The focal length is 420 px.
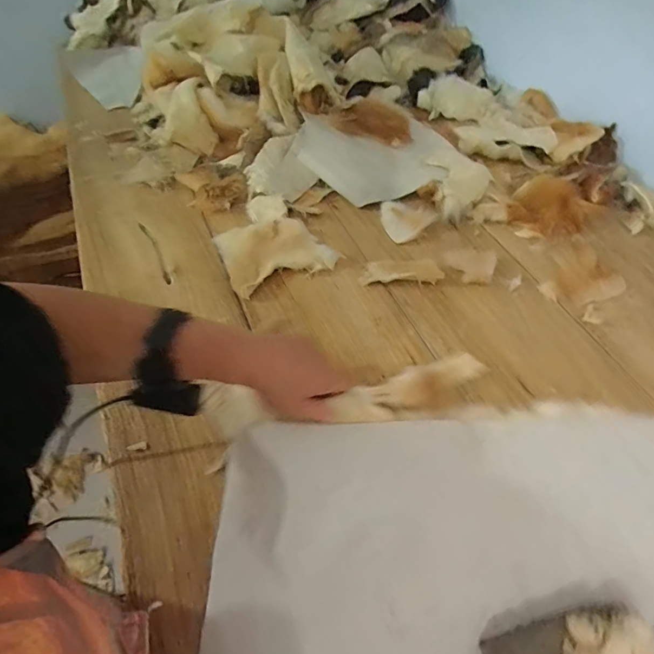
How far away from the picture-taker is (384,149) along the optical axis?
2.649ft

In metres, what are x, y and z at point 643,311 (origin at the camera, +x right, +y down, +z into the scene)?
(0.459, -0.022, 0.592)

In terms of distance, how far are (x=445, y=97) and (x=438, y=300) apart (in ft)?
1.83

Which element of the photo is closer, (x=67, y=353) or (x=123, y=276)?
(x=67, y=353)

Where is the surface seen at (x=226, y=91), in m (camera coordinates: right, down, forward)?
(-0.197, -0.460, 0.830)

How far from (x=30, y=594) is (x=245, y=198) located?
2.117 ft

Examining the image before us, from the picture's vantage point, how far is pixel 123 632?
30.5 cm

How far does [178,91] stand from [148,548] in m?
0.76

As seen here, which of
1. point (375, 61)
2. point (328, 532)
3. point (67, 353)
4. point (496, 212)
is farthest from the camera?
point (375, 61)

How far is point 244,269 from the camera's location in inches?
25.82

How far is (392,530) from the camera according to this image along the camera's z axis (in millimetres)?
430

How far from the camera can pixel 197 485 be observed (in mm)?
470

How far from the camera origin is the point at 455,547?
0.42 metres

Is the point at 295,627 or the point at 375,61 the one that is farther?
the point at 375,61

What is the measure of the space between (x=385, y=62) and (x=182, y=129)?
557mm

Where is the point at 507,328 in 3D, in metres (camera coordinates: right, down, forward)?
(0.254, 0.002, 0.582)

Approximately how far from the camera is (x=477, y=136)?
78.2 centimetres

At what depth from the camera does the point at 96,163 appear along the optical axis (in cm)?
84.1

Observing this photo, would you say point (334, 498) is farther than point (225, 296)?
No

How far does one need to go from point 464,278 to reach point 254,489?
0.42 metres

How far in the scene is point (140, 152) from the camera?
2.916 ft

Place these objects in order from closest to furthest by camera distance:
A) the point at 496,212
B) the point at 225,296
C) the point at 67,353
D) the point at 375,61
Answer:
the point at 67,353 → the point at 225,296 → the point at 496,212 → the point at 375,61

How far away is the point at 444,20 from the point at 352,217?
73.5 cm
